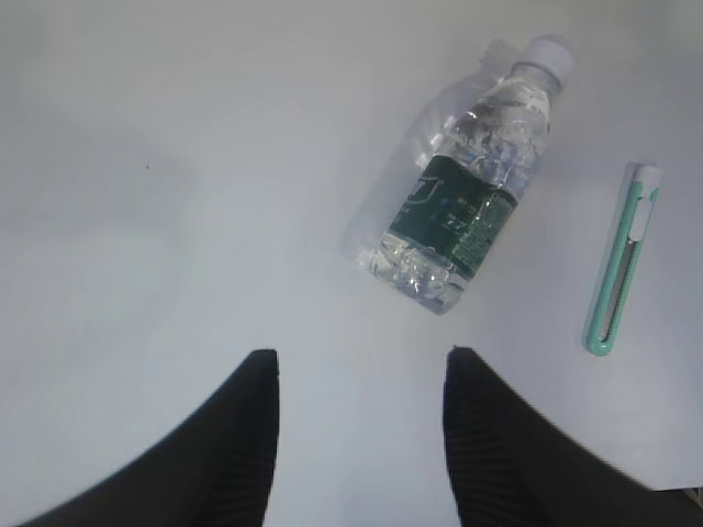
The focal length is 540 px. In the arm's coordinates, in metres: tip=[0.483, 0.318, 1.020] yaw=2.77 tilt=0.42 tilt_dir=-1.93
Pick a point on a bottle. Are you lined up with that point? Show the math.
Bottle: at (441, 236)
Where the gripper would land: (358, 312)
Gap right in the picture: about 0.047 m
Gap up in the picture: about 0.048 m
Picture right, in the arm's axes = (cos(yaw), sin(yaw)) = (cos(2.77), sin(2.77)) = (-0.932, 0.363)
Picture up, in the arm's axes = (-sin(yaw), cos(yaw)) = (-0.363, -0.932)
Move = gap right * picture right + gap up * picture up = 0.047 * (-0.932, 0.363) + 0.048 * (-0.363, -0.932) = (-0.061, -0.028) m
New position = tip + move = (0.483, 0.318) + (-0.061, -0.028) = (0.422, 0.290) m
Length of the move = sqrt((-0.061)^2 + (-0.028)^2) = 0.067 m
Lined up (within 0.02 m)? 0.067 >= 0.02, so no
